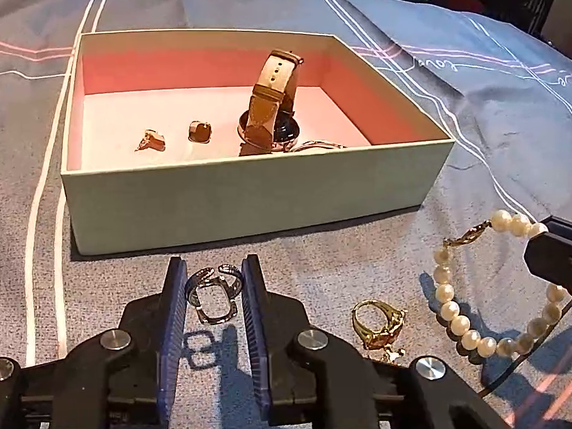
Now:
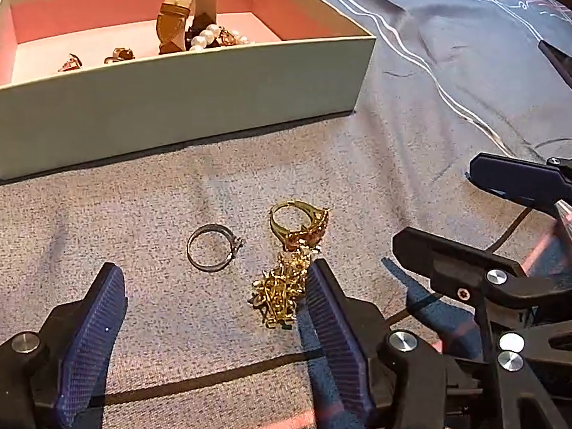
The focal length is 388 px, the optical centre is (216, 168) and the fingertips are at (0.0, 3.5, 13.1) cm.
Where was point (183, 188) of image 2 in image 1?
[273, 283]
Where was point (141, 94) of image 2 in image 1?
[243, 190]
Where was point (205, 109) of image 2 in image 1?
[297, 205]
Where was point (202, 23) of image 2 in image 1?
[286, 103]
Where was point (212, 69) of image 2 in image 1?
[311, 171]
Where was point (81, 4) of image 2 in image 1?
[154, 63]
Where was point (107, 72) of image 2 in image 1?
[210, 168]
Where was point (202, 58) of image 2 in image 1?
[304, 160]
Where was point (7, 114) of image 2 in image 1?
[101, 197]
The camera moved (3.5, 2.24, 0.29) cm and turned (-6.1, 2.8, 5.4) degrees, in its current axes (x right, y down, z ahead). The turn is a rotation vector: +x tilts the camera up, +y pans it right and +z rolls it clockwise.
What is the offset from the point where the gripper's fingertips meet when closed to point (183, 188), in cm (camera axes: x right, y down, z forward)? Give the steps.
Same point in image 1: (273, 283)
Lens distortion: small
Without the rotation = (273, 283) rotated by (6.1, -2.8, -5.4) degrees = (261, 234)
Parallax in x = 261 - 183 = 78 px
Pixels from centre = 261 - 216 = 45 px
Depth = (focal length * move right - pixels from centre * move ahead) / parallax = (388 * 3.5 - 45 * 0.29) / 78 = (1358 - 13.05) / 78 = 1344.95 / 78 = 17.2 cm
Right of the camera = (x - centre x) * depth / focal length = (183 - 216) * 17.2 / 388 = -1.5 cm
Down from the camera = (y - centre y) * depth / focal length = (188 - 168) * 17.2 / 388 = 0.9 cm
Offset = (right, down, depth) - fingertips = (-1.5, 0.9, 17.2) - (0.0, 3.5, 13.1) = (-1.5, -2.6, 4.1) cm
Between the fingers? no
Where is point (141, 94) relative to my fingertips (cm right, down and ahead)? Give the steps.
Same point in image 1: (243, 190)
Lens distortion: small
Without the rotation = (243, 190) rotated by (6.1, -2.8, -5.4) degrees = (224, 147)
Parallax in x = 224 - 141 = 83 px
Pixels from centre = 224 - 216 = 8 px
Depth = (focal length * move right - pixels from centre * move ahead) / parallax = (388 * 3.5 - 8 * 0.29) / 83 = (1358 - 2.32) / 83 = 1355.68 / 83 = 16.3 cm
Right of the camera = (x - centre x) * depth / focal length = (141 - 216) * 16.3 / 388 = -3.2 cm
Down from the camera = (y - centre y) * depth / focal length = (94 - 168) * 16.3 / 388 = -3.1 cm
Offset = (right, down, depth) - fingertips = (-3.2, -3.1, 16.3) - (0.0, 3.5, 13.1) = (-3.2, -6.6, 3.2) cm
Between the fingers? no
